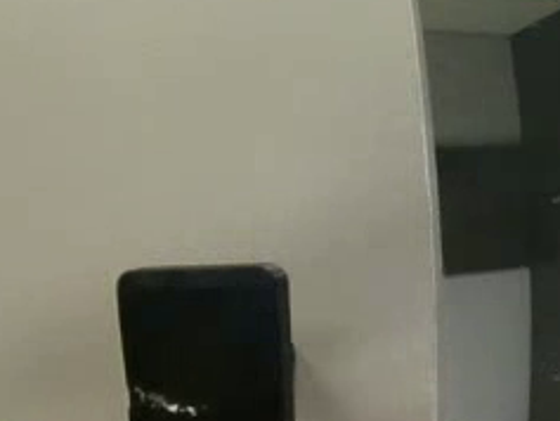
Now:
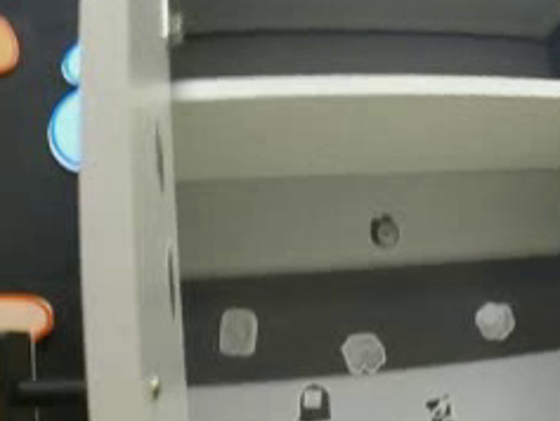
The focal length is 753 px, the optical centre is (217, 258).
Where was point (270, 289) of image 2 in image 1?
hidden
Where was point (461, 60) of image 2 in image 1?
out of view
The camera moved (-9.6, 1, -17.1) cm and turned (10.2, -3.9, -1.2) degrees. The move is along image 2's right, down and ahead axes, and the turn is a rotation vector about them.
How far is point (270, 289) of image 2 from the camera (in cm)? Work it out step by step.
Same point in image 1: hidden, so can't triangulate
Estimated depth ≈ 64.8 cm
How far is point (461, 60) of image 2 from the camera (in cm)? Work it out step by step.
Same point in image 1: out of view, so can't triangulate
Estimated depth ≈ 66.3 cm
